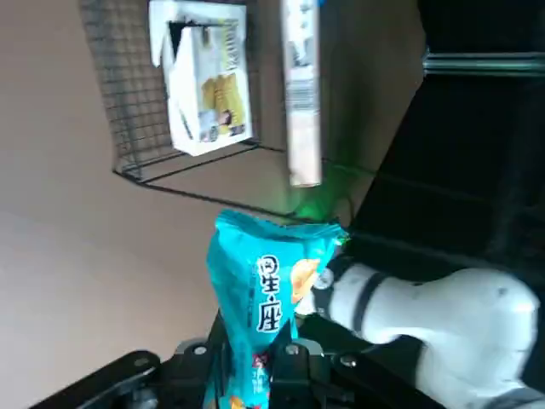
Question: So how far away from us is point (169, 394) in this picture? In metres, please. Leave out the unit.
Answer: 0.081

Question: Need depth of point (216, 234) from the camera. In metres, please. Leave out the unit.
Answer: 0.117

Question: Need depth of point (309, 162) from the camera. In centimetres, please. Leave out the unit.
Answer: 29.3

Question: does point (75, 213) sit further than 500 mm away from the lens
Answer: no

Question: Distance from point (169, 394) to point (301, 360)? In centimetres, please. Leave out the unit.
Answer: 4.1

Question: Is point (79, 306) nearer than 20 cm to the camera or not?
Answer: no

